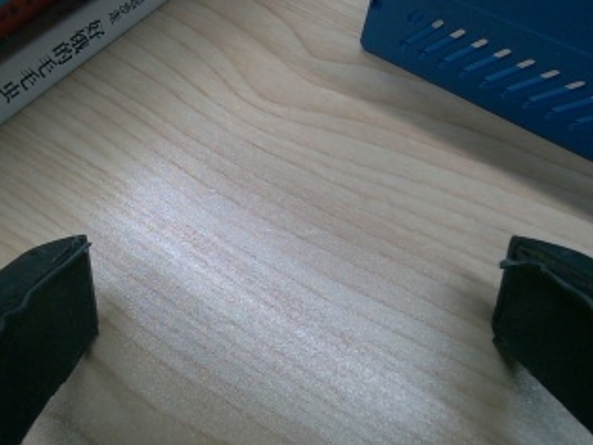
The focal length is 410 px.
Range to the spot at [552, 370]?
8 centimeters or so.
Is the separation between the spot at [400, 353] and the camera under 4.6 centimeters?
nope
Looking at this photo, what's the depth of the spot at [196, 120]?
12 centimeters, roughly.
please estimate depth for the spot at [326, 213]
11 centimeters, roughly.
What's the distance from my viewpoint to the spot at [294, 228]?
Approximately 11 centimeters.
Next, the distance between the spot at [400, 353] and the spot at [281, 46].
They're about 10 centimeters apart.
